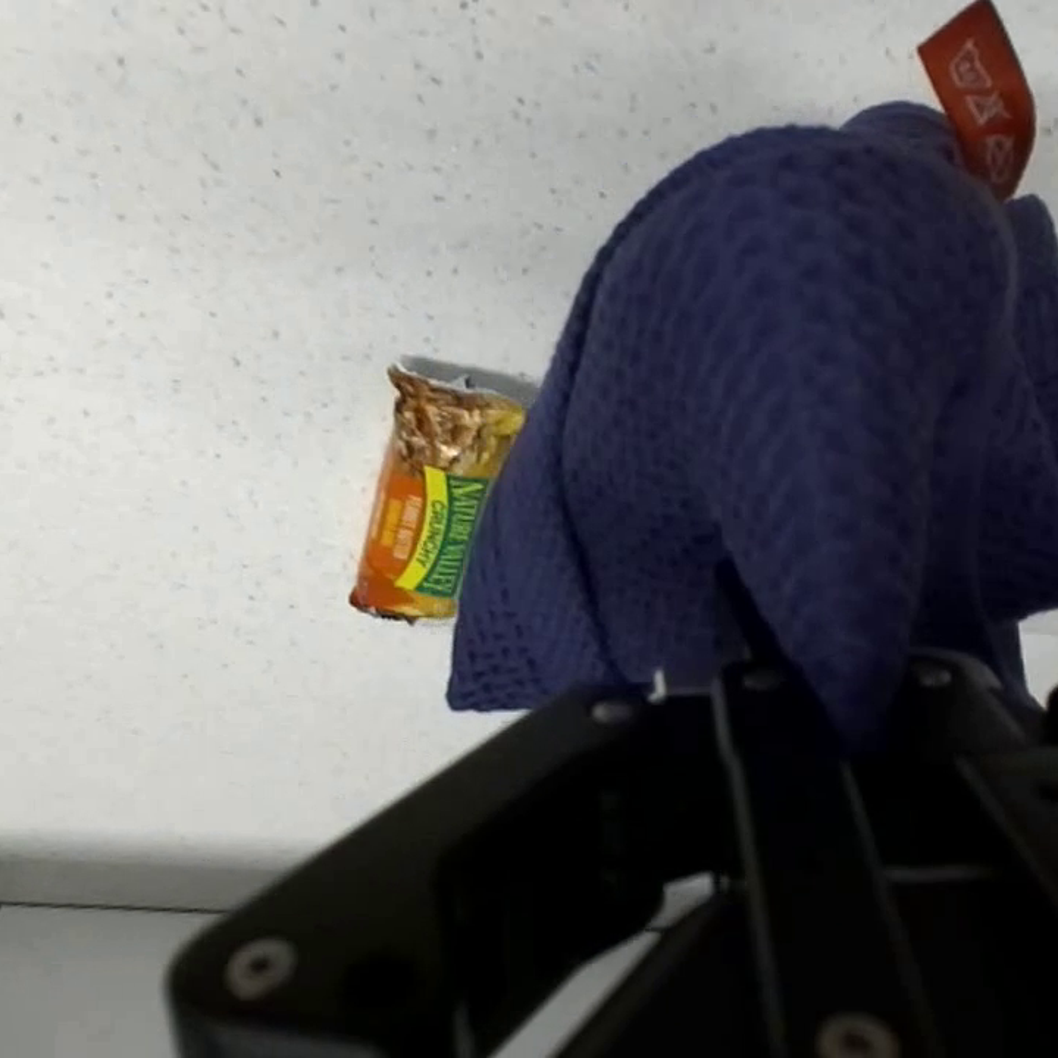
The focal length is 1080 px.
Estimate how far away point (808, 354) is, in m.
0.121
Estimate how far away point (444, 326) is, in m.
0.369
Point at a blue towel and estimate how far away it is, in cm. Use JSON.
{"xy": [819, 416], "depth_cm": 12.0}
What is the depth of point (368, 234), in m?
0.348
